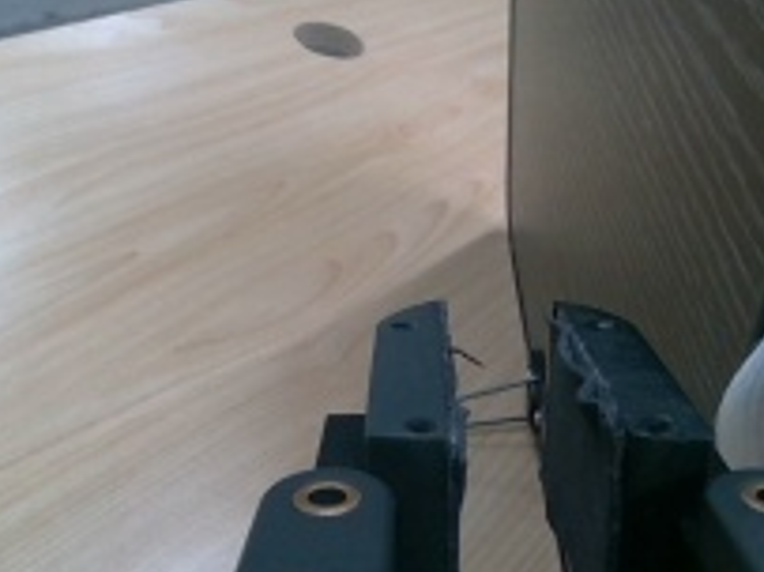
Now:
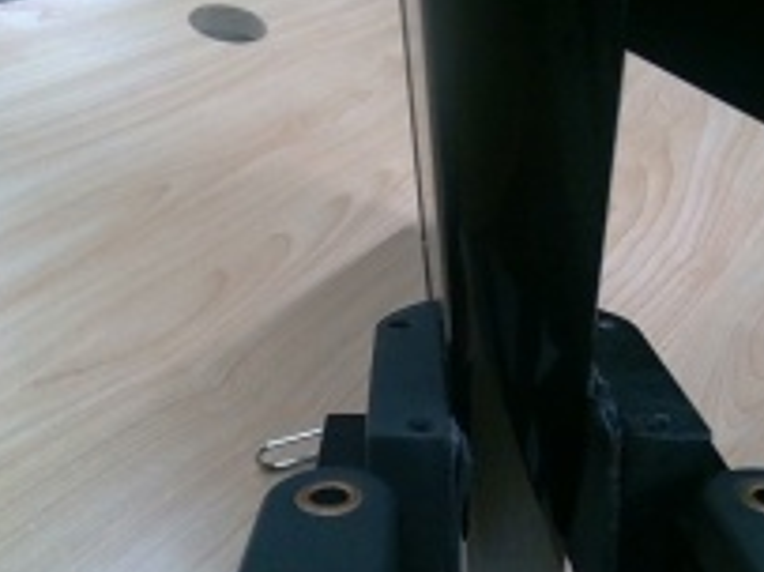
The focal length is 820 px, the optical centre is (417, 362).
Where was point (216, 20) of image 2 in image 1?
[318, 37]
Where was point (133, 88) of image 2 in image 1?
[249, 93]
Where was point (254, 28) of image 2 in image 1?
[351, 45]
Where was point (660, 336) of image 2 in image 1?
hidden
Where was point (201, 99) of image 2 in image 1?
[309, 107]
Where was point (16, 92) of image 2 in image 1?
[146, 91]
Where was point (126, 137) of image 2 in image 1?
[244, 137]
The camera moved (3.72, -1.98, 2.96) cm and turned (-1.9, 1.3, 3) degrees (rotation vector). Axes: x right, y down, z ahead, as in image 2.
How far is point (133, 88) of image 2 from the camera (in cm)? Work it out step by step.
Match in image 1: (249, 93)
Lens distortion: small
Corrected for the turn = (249, 93) rotated by (1.9, -1.3, -3) degrees = (213, 71)
Shift in x = 213 - 133 = 80 px
Pixels from centre = 213 - 417 = -204 px
Depth = (focal length × move right - pixels from centre × move ahead) / shift = (820 × 3.72 - (-204) × 2.96) / 80 = (3050.4 - (-603.84)) / 80 = 3654.24 / 80 = 45.7 cm
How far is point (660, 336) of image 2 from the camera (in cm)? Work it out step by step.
Match in image 1: hidden, so can't triangulate
Depth ≈ 41.6 cm
